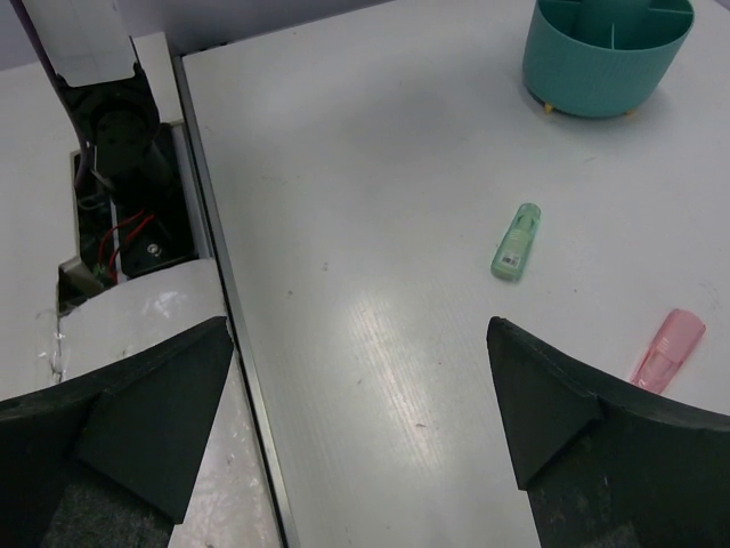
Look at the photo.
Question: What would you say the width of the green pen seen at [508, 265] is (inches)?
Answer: approx. 1.0in

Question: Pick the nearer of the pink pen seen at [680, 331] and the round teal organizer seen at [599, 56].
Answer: the pink pen

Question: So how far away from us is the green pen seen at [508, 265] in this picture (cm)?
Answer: approx. 39.1cm

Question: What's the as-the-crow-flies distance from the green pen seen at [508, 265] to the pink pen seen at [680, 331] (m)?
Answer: approx. 0.143m

